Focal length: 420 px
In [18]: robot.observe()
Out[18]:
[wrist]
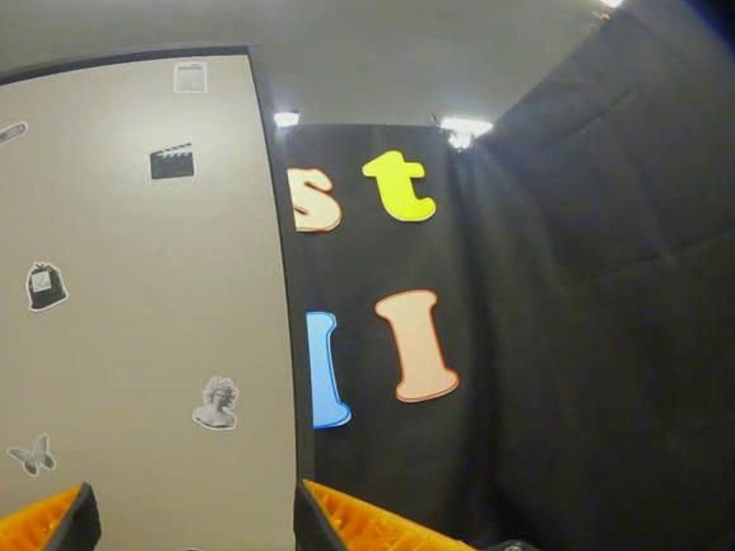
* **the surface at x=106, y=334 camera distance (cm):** 28.6
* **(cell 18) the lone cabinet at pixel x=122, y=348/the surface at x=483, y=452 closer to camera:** lone cabinet at pixel x=122, y=348
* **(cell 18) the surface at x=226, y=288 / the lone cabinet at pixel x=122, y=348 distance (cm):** 10.7
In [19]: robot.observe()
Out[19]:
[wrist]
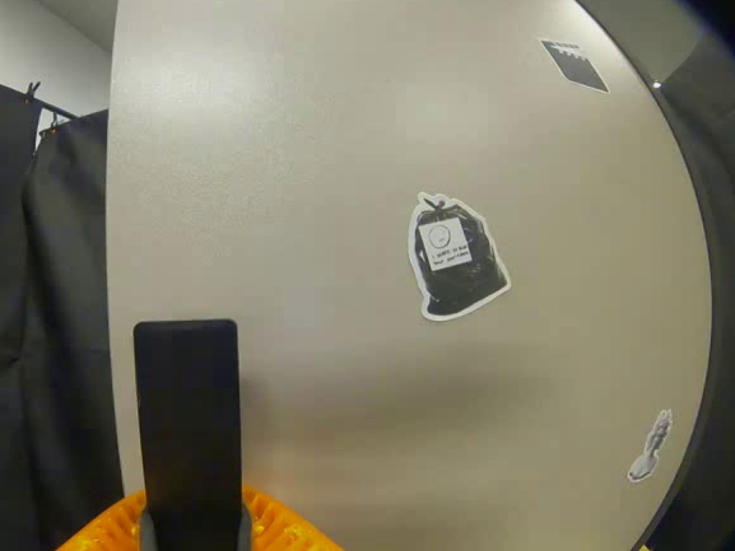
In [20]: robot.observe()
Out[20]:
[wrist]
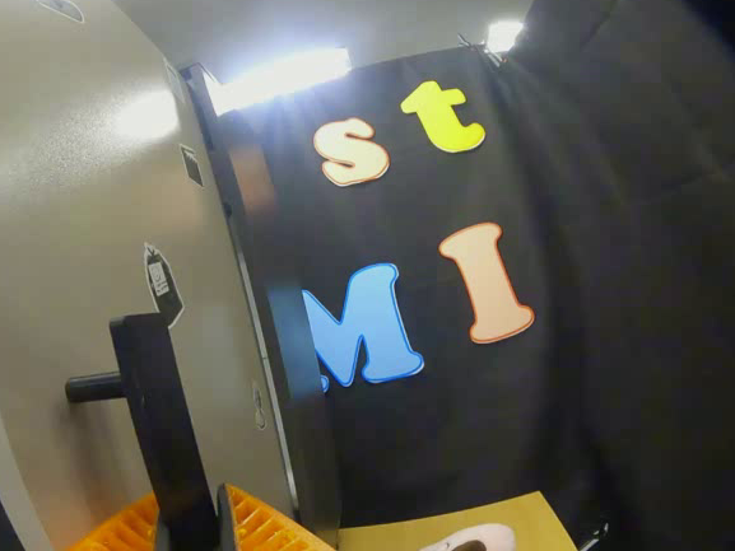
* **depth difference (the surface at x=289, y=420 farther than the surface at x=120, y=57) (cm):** 16.3
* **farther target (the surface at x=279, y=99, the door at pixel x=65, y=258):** surface at x=279, y=99
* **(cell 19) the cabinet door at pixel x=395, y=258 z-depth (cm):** 16.5
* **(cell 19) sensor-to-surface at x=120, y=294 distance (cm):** 14.1
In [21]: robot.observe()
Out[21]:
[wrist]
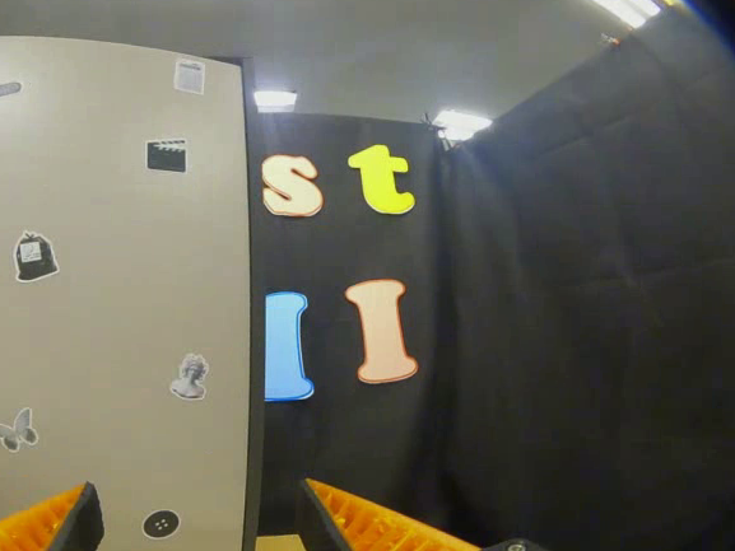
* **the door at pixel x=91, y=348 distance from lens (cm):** 27.9
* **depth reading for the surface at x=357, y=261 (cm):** 114.0
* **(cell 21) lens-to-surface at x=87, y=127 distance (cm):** 29.9
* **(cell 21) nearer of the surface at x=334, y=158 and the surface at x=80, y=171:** surface at x=80, y=171
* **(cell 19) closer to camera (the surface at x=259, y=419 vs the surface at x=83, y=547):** surface at x=83, y=547
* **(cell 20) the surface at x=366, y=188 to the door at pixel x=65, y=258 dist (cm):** 99.5
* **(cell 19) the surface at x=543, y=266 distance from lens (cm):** 17.5
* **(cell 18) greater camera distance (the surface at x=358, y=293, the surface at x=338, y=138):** surface at x=338, y=138
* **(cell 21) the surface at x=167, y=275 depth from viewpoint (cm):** 34.2
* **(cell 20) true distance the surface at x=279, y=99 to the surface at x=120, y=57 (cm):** 103.3
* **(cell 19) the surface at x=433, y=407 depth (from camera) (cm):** 16.4
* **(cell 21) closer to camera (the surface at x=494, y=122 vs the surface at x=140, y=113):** surface at x=140, y=113
